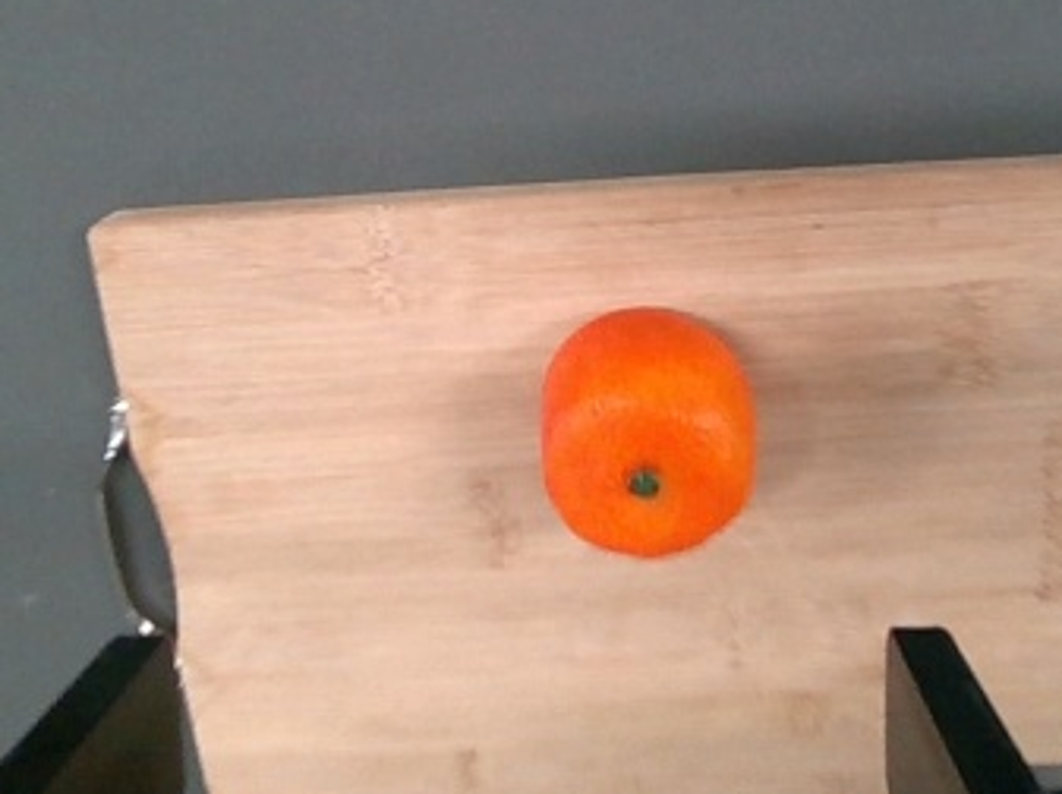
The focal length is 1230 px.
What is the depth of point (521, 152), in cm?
38.2
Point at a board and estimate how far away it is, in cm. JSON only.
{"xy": [404, 653], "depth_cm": 42.7}
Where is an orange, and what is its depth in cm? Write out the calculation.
Pixel: (650, 417)
Endpoints: (649, 310), (649, 556)
Size in the image = 556 - 310 = 246 px
Actual size ~ 7.2 cm
Distance from the camera = focal length * actual size / size in the image = 1230 * 7.2 / 246 = 36.0 cm
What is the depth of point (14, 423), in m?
0.412
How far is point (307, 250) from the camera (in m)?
0.381
